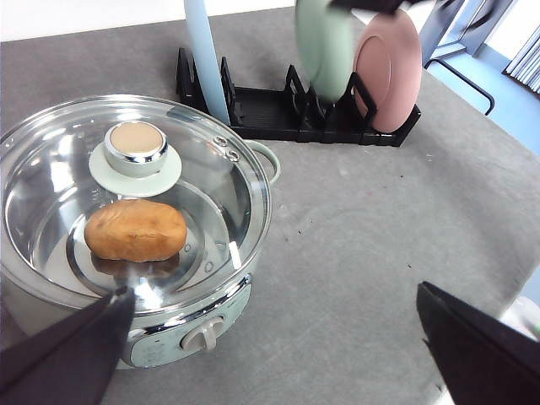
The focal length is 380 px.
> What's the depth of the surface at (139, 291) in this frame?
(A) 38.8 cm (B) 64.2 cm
(A)
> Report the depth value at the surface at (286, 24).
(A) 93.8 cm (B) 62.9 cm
(A)
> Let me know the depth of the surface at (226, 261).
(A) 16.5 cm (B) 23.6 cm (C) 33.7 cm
(C)
